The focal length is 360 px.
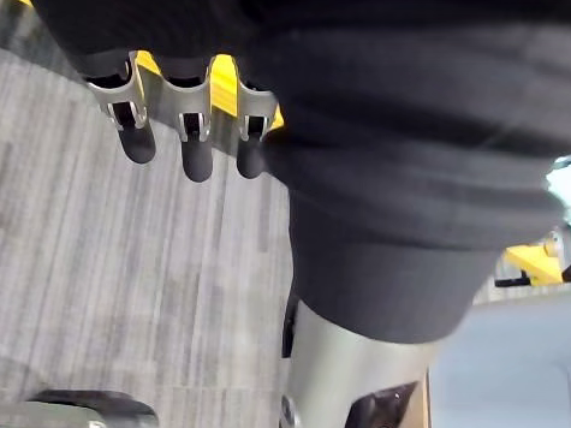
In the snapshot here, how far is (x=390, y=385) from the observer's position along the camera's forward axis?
78 millimetres

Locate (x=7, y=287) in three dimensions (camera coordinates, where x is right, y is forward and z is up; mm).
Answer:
(-385, 485, -102)

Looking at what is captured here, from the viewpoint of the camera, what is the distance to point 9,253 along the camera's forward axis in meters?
0.495

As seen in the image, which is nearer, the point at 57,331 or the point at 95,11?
the point at 95,11

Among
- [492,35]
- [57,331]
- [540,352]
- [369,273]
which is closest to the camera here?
[492,35]

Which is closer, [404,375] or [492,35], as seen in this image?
[492,35]

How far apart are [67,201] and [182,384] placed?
0.359 metres

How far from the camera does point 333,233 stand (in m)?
0.063

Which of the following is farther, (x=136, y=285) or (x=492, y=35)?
(x=136, y=285)

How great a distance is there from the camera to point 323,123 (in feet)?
0.178

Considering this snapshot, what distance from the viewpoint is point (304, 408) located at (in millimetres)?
93

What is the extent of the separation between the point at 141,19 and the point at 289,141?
37 mm

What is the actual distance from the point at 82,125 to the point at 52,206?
0.481 feet

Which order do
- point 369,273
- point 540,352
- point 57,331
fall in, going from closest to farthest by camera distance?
point 369,273
point 57,331
point 540,352

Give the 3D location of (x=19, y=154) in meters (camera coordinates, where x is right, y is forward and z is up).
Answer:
(-0.399, 0.529, 0.089)

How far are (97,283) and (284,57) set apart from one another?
603mm

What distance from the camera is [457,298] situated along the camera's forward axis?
6.7cm

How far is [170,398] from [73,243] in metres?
0.301

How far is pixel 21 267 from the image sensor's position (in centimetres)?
50.0

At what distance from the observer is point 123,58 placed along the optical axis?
0.378 feet

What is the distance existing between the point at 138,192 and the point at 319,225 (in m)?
0.632

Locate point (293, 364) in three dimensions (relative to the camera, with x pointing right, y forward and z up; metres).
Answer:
(0.002, 0.090, -0.038)

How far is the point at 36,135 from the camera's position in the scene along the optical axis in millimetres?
547
